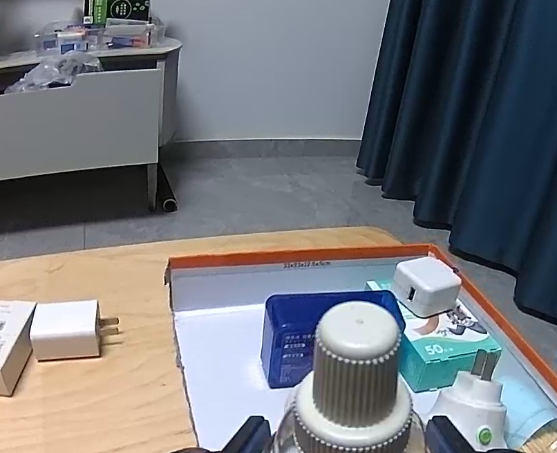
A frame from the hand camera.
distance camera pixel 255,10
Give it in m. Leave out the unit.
1.563

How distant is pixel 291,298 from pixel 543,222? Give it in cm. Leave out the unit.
96.8

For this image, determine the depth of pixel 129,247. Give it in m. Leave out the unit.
0.490

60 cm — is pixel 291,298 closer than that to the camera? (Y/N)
Y

